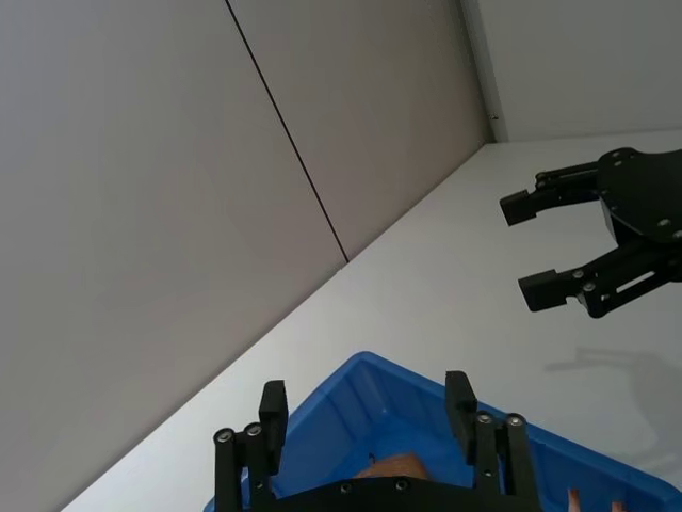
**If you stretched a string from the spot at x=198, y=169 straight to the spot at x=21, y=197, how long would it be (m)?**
0.177

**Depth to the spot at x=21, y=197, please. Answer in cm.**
39.7

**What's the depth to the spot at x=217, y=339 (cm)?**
54.3

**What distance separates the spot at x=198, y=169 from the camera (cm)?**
50.4

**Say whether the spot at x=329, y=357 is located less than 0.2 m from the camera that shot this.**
No.

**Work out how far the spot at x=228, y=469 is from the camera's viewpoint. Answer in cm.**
14.2

